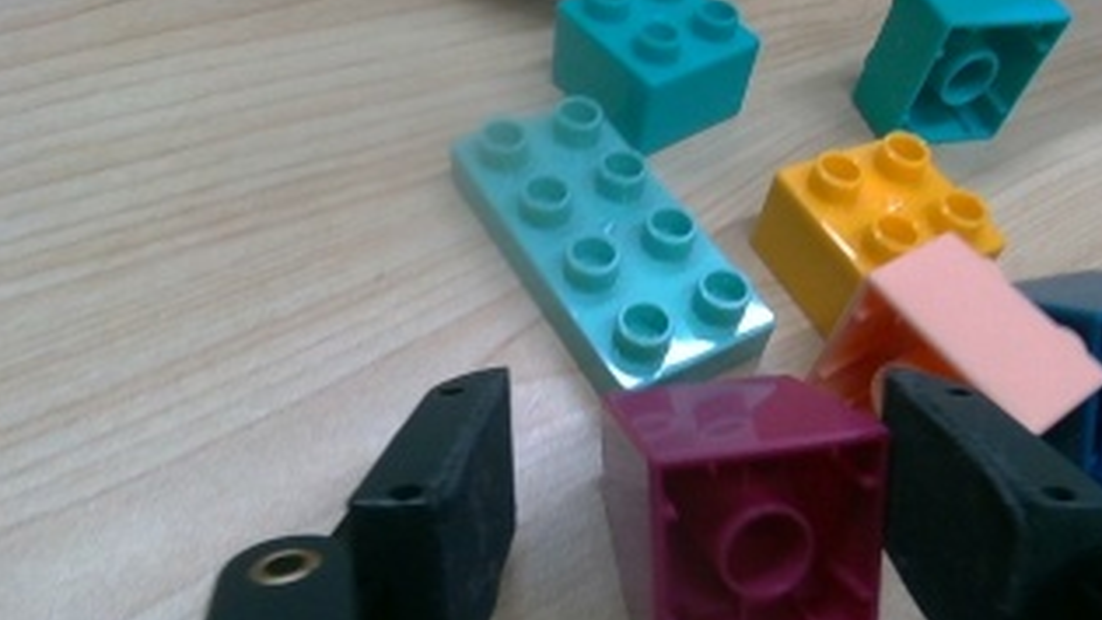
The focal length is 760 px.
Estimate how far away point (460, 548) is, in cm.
7.2
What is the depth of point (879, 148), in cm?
14.2
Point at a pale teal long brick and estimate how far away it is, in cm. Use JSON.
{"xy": [613, 250], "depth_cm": 12.8}
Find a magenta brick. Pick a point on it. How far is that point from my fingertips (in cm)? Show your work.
Where the fingertips would meet: pixel (688, 437), depth: about 11.4 cm
Magenta brick: pixel (746, 530), depth: about 8.6 cm
Forward = object depth - fingertip depth = 8.6 - 11.4 = -2.8 cm
Right of the fingertips: about 0.4 cm
Down from the fingertips: about 0.9 cm
Total distance = sqrt(forward^2 + right^2 + down^2) = sqrt((-2.8)^2 + 0.4^2 + 0.9^2) = 3.0 cm
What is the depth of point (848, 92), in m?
0.187
